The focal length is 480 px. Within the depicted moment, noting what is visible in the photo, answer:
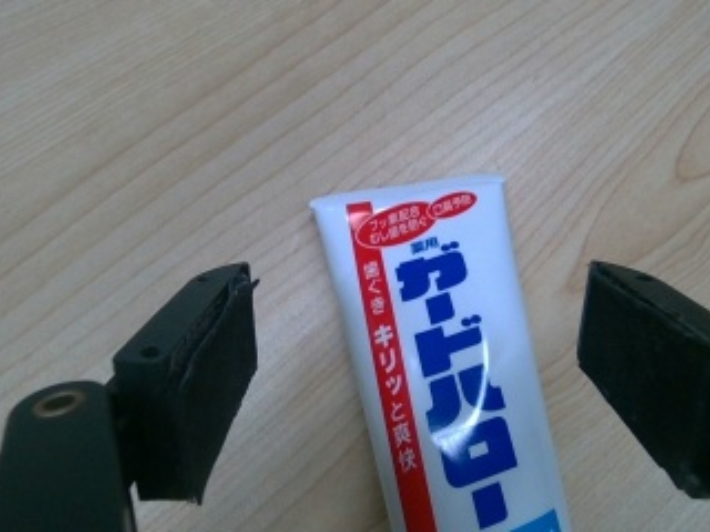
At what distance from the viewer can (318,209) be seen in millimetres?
146

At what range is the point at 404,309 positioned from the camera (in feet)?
0.42

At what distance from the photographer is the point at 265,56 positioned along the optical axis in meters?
0.17

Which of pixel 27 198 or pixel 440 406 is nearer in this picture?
pixel 440 406

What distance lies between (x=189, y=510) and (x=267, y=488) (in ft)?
0.07

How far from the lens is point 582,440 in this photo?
13.8 cm

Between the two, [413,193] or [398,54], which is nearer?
[413,193]

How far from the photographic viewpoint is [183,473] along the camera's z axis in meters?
0.07

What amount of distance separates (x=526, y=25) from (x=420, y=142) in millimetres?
63

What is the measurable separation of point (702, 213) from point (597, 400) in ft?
0.24

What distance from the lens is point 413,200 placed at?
0.470ft

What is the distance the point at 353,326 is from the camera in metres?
0.13

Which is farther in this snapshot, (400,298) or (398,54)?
(398,54)

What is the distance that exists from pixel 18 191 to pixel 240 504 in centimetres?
12.3

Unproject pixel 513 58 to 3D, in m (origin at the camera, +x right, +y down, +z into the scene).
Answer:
(0.057, -0.074, 0.169)

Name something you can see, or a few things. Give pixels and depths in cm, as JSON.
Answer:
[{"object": "toothpaste tube", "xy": [442, 366], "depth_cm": 12.2}]

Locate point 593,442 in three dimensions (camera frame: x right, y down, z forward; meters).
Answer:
(0.070, 0.051, 0.138)

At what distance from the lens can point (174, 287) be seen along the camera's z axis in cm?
15.1
